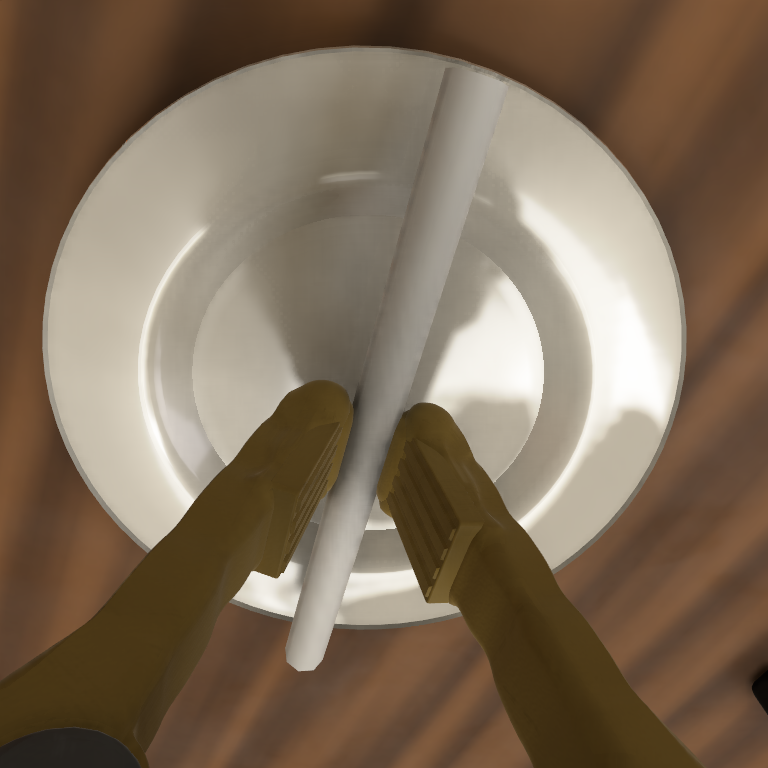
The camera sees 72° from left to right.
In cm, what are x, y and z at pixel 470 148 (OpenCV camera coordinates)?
(1.6, -4.3, 9.7)

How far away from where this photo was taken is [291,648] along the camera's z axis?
157 millimetres

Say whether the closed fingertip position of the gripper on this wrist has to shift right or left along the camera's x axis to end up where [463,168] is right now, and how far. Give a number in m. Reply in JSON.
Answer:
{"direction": "right", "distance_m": 0.020}

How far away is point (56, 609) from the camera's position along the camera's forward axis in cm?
19.6

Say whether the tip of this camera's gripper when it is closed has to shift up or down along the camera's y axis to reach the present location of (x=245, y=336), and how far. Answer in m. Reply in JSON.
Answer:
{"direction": "up", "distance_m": 0.027}

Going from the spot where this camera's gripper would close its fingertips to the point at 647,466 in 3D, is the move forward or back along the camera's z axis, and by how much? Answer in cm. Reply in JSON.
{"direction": "forward", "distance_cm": 2.1}

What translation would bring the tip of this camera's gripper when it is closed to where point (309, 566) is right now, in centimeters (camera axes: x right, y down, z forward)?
(-1.6, 3.6, 1.2)

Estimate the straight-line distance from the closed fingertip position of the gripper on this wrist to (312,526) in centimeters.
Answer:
5.4

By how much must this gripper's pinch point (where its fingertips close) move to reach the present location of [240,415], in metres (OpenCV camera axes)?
(-0.038, -0.005, 0.021)

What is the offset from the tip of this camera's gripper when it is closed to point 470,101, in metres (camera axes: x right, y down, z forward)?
(0.020, -0.064, -0.042)

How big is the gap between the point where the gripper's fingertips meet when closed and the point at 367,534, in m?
0.054

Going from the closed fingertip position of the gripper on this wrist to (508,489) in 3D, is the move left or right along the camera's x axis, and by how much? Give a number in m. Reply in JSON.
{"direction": "right", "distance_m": 0.044}

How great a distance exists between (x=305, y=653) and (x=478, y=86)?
0.150 meters

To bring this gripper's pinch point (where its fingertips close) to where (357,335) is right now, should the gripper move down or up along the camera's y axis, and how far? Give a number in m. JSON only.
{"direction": "up", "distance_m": 0.028}

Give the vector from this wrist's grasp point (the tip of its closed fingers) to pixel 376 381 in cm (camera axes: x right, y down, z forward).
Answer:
(0.3, -1.5, -1.7)

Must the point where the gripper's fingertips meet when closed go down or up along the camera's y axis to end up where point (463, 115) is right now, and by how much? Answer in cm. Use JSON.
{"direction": "up", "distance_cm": 6.2}

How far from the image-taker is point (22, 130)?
0.415ft

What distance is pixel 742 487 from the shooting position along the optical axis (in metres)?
0.179
